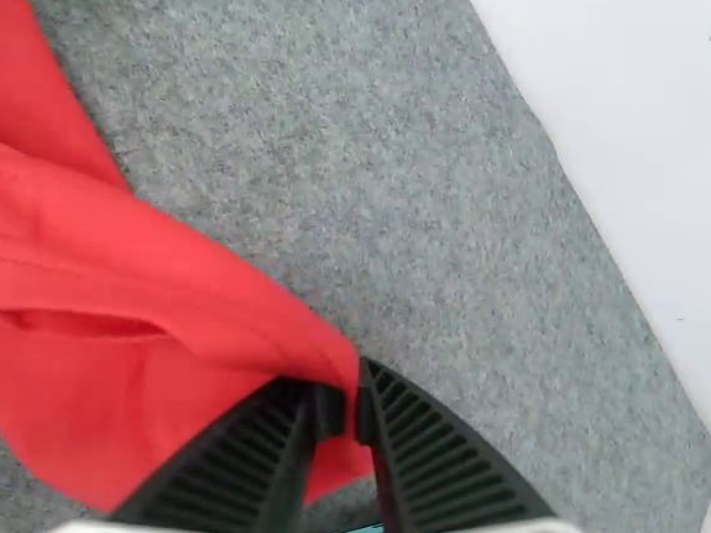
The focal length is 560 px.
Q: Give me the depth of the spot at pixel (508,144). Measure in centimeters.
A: I'd estimate 41.1 centimeters.
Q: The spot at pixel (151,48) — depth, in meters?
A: Approximately 0.265 meters.
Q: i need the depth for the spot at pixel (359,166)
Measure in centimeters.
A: 33.1 centimeters, roughly.
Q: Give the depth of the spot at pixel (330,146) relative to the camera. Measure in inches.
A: The camera is 12.6 inches from the spot at pixel (330,146).
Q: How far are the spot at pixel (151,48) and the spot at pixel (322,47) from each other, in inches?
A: They're about 3.8 inches apart.
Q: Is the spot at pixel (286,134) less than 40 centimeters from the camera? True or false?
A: True
